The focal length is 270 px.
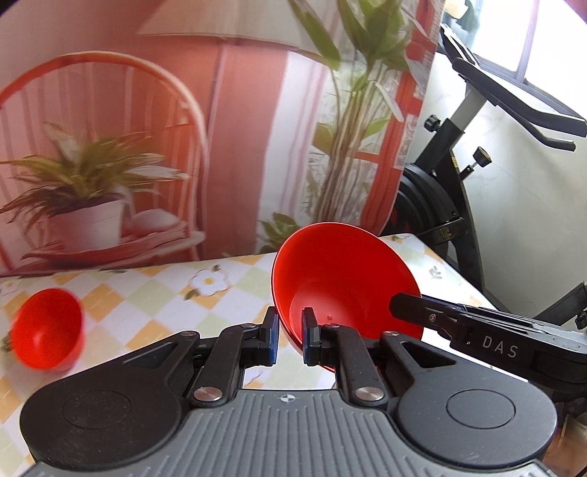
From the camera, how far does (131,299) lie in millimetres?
337

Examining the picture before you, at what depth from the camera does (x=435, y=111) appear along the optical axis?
2.750 feet

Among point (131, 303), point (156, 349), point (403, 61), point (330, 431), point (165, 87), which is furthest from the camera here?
point (403, 61)

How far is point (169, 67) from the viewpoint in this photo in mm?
279

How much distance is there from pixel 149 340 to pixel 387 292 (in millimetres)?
281

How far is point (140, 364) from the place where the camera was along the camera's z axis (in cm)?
7.2

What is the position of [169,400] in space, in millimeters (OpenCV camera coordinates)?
(-28, 36, 54)

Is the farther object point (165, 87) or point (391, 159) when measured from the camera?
point (391, 159)

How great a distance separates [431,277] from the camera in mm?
486

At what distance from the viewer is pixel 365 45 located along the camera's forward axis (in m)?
0.392

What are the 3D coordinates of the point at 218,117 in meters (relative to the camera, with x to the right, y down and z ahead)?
(-0.106, -0.198, 0.376)

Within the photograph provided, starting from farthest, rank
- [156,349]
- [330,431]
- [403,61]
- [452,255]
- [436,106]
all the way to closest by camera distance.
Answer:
1. [436,106]
2. [452,255]
3. [403,61]
4. [156,349]
5. [330,431]

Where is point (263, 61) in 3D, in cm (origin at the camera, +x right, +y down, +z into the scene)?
(-3.5, -27.8, 33.9)

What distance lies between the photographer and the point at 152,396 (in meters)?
0.054

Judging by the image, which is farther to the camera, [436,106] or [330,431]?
[436,106]

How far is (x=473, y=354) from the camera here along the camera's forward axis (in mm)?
110

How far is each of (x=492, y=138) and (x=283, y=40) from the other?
82.2 centimetres

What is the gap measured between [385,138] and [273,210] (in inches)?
12.16

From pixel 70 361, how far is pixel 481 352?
37.5 centimetres

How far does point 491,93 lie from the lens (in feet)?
1.104

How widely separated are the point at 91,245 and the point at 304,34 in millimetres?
502

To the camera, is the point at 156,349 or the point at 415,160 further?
the point at 415,160

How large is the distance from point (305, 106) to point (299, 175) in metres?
0.144
